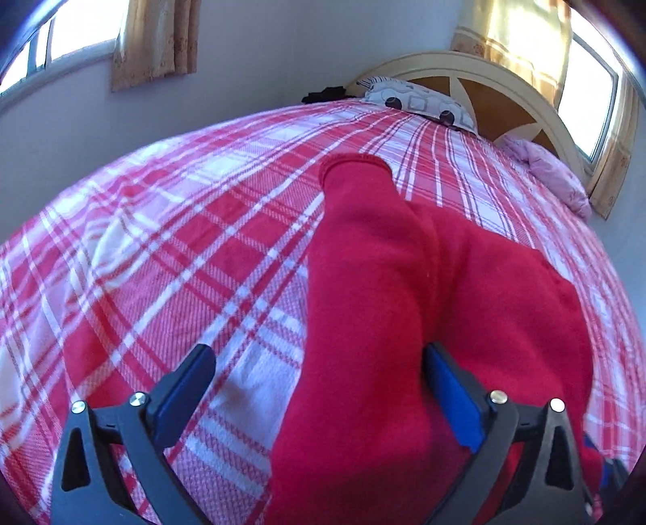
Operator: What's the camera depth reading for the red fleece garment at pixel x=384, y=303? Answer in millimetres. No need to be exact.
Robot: 92 millimeters.
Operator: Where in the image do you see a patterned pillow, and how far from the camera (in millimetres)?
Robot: x=420, y=101, 719 millimeters
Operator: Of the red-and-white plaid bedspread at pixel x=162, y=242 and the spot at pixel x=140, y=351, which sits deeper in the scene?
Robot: The red-and-white plaid bedspread at pixel x=162, y=242.
